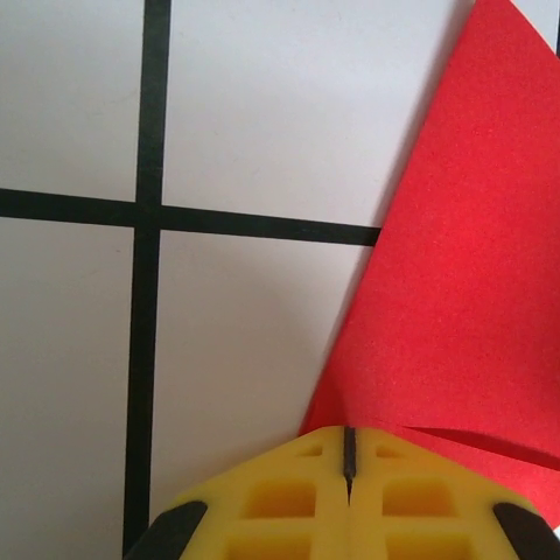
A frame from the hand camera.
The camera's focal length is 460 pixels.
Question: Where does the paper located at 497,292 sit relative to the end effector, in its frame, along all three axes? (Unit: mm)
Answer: 37mm to the right, 19mm up, 34mm forward

